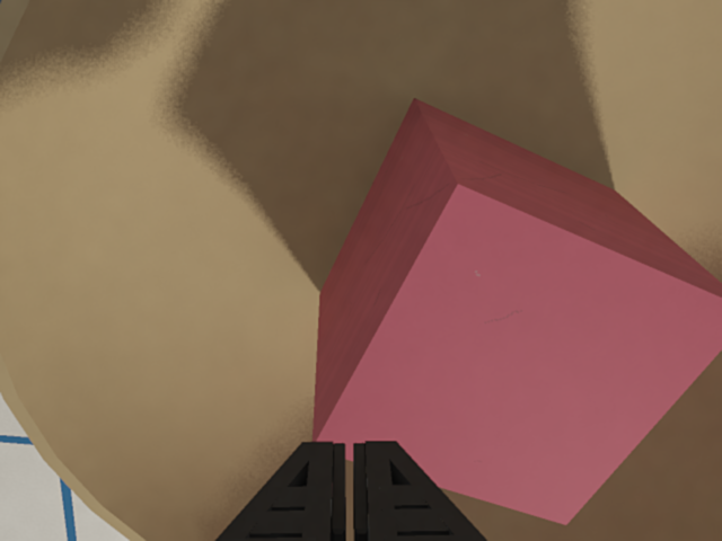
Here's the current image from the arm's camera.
In the comparison between the bowl seen at (x=252, y=196) and the block seen at (x=505, y=320), the closer to the camera is the block.
Compared with the surface at (x=553, y=2), the surface at (x=252, y=420) is farther from the lens by 38 millimeters.
Looking at the surface at (x=631, y=401) and the surface at (x=102, y=484), the camera sits closer to the surface at (x=631, y=401).
